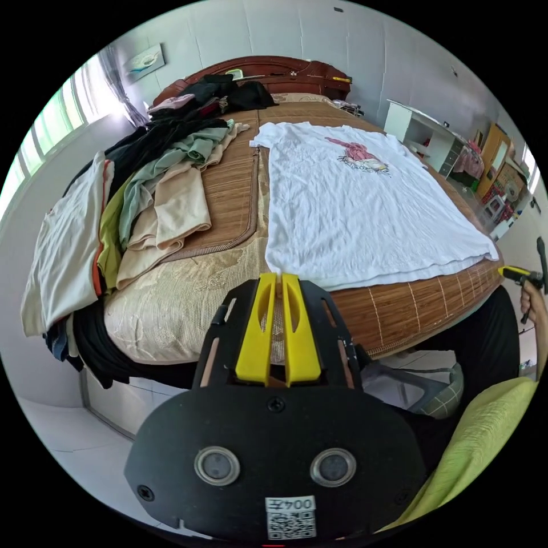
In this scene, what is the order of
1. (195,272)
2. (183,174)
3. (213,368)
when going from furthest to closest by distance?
(183,174) > (195,272) > (213,368)

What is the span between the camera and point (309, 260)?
226mm

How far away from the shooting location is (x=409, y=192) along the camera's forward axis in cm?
33.4

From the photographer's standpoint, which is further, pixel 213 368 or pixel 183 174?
pixel 183 174

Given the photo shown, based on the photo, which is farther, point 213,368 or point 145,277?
point 145,277

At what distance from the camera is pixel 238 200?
33.2 centimetres

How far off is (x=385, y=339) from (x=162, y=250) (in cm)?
39.6

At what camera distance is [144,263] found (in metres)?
0.26

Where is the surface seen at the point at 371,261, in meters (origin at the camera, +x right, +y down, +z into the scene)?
(0.147, -0.029, 0.219)

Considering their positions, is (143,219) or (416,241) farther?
(143,219)

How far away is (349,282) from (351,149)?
1.890 feet

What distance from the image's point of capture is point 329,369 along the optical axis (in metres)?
0.06

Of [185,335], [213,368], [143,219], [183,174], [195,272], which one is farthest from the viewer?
[183,174]

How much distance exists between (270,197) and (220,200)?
0.388 feet

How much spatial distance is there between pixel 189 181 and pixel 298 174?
308 mm

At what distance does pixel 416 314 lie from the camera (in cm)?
17.7

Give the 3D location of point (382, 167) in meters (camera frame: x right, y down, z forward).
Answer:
(0.364, -0.381, 0.394)

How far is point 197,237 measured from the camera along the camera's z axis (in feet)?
0.95

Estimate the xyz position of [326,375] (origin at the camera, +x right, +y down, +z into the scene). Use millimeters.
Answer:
(22, 40, 60)

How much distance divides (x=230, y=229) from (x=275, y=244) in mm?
102

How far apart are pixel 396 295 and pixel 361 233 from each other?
128 mm

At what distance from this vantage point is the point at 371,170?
38.1 centimetres

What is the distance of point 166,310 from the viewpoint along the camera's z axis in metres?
0.19
